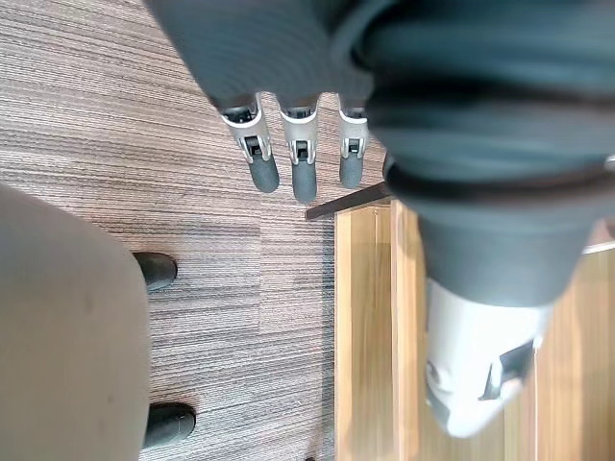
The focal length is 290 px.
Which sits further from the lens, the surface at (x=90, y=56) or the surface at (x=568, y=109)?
The surface at (x=90, y=56).
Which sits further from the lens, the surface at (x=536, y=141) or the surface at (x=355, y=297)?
The surface at (x=355, y=297).
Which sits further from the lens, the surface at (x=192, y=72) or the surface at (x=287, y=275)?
The surface at (x=287, y=275).
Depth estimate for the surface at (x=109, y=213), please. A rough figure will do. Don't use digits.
Four hundred sixty-nine millimetres.
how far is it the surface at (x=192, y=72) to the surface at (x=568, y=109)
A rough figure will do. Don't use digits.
Eighty-four millimetres.
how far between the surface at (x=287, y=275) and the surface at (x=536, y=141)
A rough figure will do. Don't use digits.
Five hundred sixty-five millimetres.
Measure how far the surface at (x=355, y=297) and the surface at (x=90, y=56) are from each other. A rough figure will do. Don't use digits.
Six hundred millimetres.
